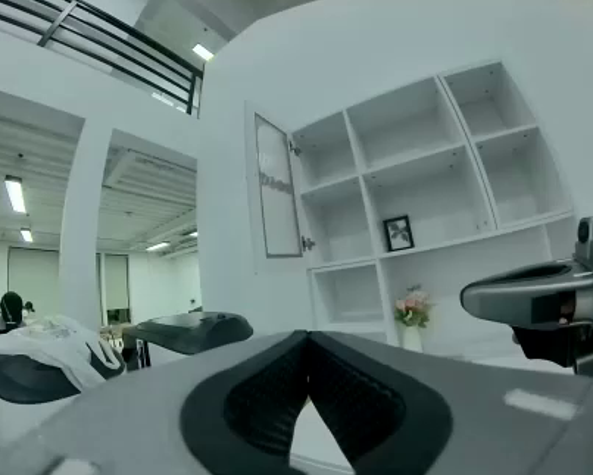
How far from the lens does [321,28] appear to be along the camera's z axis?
1.217 m

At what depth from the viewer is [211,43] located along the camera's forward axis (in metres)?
2.987

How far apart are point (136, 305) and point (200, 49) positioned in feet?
21.318

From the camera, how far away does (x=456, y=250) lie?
0.782m

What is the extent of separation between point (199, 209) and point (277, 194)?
121.1cm

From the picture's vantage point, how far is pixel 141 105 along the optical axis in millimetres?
1382

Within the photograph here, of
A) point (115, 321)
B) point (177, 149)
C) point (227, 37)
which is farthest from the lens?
point (115, 321)

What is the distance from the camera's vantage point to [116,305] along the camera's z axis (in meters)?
5.193

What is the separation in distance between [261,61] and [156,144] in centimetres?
109.3

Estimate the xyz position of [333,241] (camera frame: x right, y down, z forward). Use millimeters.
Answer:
(181, 22, 1085)

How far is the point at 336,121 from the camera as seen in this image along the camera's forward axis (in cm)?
91.5

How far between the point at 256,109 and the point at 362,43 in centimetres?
91.2

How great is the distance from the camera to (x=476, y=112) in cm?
72.8

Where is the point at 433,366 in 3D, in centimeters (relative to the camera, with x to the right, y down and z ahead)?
(4.8, 4.7, 6.6)

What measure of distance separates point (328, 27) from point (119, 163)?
2136mm

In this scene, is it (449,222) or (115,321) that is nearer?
(449,222)

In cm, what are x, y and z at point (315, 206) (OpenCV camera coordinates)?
(9.1, -14.7, 104.2)

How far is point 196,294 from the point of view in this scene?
562.5 centimetres

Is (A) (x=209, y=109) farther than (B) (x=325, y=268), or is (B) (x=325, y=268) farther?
(A) (x=209, y=109)

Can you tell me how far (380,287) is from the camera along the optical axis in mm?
738

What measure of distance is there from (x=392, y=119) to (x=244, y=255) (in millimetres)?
1145

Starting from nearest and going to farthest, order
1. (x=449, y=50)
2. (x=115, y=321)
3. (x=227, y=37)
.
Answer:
(x=449, y=50)
(x=227, y=37)
(x=115, y=321)
